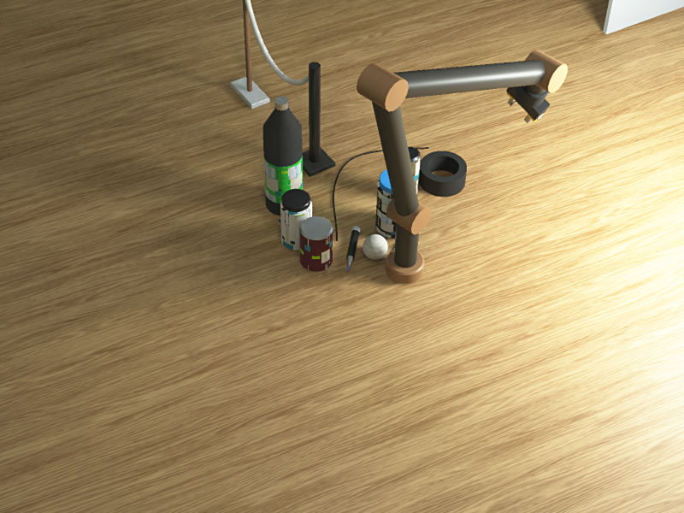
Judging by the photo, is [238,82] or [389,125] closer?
[389,125]

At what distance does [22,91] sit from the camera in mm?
3243

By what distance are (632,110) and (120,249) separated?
135.6cm

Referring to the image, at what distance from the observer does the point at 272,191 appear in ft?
9.478

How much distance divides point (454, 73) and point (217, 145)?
2.837ft

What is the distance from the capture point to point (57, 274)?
2795 millimetres

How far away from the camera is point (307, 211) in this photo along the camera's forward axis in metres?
2.778

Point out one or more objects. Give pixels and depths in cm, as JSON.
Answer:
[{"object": "jar", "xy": [293, 215], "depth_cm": 277.1}]

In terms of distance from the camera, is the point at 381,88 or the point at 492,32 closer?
the point at 381,88

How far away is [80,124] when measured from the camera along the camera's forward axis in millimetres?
3154

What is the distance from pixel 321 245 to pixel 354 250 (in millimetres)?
117

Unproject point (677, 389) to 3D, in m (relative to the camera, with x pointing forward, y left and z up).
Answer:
(2.594, -0.697, -0.276)

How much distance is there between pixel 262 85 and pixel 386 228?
2.099 ft

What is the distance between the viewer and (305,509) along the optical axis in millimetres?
2381

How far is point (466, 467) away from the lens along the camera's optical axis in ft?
8.045

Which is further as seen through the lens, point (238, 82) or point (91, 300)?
point (238, 82)

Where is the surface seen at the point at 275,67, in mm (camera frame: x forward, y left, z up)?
(3037, 161, 460)

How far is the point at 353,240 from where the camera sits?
285.6 cm
